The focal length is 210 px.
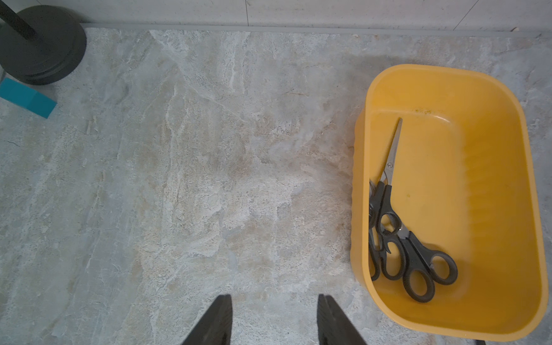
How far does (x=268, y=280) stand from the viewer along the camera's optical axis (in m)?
0.239

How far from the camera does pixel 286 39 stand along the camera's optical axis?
316 millimetres

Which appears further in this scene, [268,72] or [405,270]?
[268,72]

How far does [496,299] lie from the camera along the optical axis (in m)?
0.204

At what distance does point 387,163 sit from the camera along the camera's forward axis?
0.883 ft

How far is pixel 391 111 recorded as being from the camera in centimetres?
28.5

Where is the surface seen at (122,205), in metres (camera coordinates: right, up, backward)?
(-0.188, -0.039, -0.259)

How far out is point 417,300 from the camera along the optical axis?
0.737 ft

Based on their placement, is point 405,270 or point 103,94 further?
point 103,94

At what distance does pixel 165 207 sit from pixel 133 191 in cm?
4.6

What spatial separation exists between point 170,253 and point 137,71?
0.240 metres

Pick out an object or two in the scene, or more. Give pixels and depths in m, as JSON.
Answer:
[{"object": "storage box", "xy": [505, 181], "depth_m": 0.219}]

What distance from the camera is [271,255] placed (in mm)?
246

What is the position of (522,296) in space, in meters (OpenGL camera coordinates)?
(0.225, -0.105, -0.186)

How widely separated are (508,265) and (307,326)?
0.213 metres

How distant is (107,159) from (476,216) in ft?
1.503

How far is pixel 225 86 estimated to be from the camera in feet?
0.981
